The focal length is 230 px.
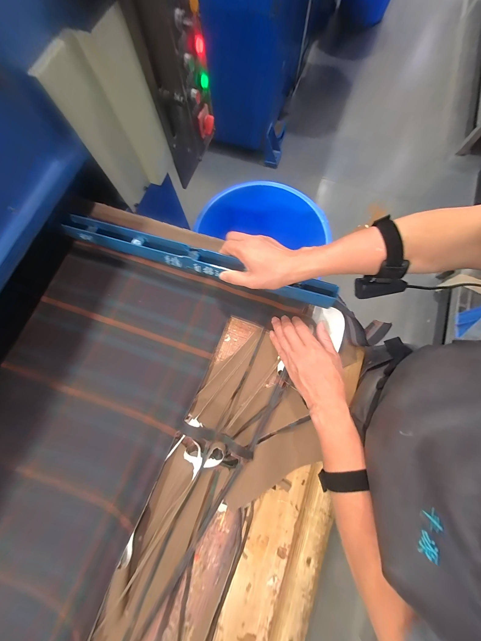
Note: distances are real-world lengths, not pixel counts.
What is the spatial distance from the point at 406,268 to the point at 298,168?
5.460ft

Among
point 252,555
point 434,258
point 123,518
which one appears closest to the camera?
point 434,258

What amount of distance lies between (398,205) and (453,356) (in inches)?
71.27

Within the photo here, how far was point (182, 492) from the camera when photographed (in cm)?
35.6

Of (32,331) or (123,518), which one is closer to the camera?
(123,518)

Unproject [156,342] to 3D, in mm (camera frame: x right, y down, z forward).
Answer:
(-156, 41, 423)

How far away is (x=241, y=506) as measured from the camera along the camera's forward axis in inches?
14.29

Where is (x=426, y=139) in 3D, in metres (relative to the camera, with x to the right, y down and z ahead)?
(1.289, -1.255, 1.565)

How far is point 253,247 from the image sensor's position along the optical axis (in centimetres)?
34.1

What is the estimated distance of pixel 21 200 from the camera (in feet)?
1.274

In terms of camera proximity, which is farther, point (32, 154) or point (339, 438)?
point (32, 154)

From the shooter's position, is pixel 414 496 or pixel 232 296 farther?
pixel 232 296

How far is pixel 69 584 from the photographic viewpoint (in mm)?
339

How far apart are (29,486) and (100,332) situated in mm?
267

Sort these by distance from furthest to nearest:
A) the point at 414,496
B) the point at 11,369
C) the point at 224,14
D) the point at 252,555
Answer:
the point at 224,14 → the point at 11,369 → the point at 252,555 → the point at 414,496

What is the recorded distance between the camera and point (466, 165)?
5.015ft

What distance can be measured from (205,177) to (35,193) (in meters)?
1.466

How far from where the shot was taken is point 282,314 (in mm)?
441

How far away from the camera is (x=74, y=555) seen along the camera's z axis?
1.145 ft

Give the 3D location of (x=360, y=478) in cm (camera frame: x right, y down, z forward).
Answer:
(15.4, 20.3, 29.1)

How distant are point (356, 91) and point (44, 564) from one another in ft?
9.293

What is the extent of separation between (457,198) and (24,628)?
8.179 ft

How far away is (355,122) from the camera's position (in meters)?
1.521
